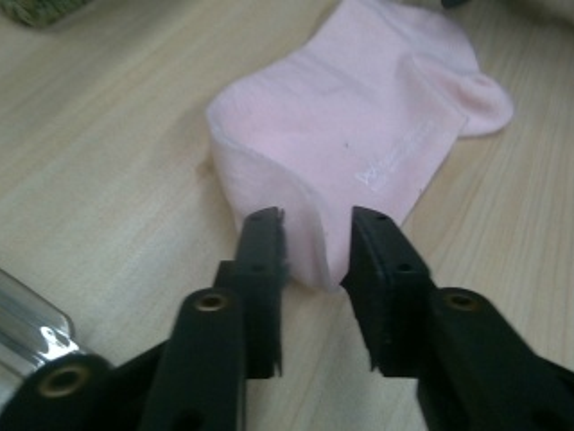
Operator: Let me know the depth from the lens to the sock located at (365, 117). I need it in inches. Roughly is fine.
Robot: 6 in from the camera.
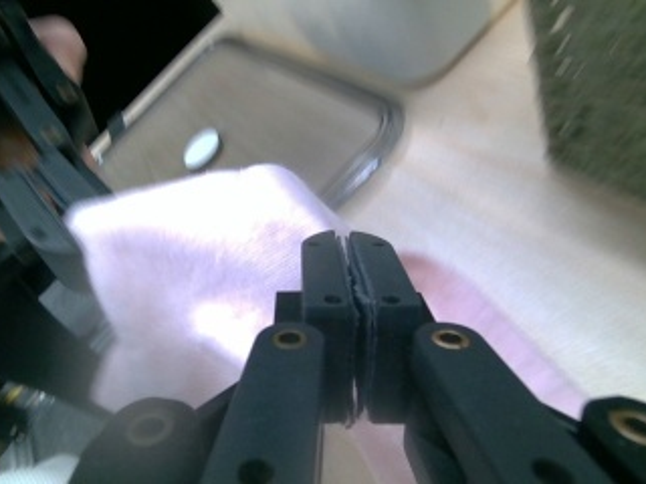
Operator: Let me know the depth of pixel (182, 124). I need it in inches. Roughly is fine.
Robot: 16 in from the camera.
